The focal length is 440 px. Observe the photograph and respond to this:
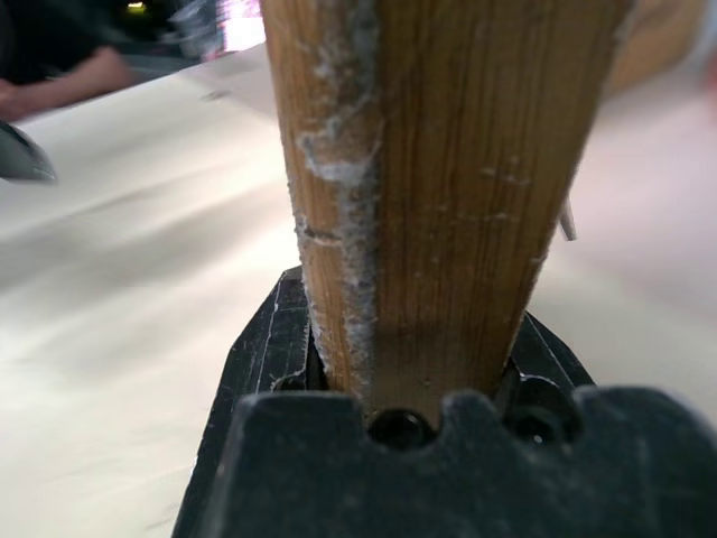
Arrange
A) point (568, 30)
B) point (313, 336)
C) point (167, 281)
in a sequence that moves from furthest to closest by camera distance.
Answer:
point (167, 281) → point (313, 336) → point (568, 30)

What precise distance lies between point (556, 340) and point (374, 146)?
46 mm

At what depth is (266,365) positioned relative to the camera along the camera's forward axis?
64 millimetres

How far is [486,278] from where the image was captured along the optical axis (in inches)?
2.35

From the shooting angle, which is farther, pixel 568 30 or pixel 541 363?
pixel 541 363

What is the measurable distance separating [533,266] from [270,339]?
4.0 centimetres

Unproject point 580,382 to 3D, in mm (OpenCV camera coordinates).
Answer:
(33, 17, 64)

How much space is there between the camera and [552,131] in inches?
2.13

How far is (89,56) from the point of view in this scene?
0.880 m

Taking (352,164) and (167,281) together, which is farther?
(167,281)

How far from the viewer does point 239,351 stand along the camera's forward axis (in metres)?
0.067

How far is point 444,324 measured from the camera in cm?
6.1

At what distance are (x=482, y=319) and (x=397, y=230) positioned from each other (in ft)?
0.056

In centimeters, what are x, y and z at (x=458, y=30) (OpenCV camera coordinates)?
(1.1, -2.5, 4.6)

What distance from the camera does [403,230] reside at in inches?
2.43

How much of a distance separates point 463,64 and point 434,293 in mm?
28

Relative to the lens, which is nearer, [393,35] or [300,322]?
[393,35]

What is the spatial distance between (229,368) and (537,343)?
4.9cm

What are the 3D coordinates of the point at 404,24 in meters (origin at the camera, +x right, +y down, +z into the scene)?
(0.005, -0.025, 0.045)

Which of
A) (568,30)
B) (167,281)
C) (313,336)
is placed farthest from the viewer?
(167,281)

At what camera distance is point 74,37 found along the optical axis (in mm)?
857

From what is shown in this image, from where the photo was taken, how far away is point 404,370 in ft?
0.212
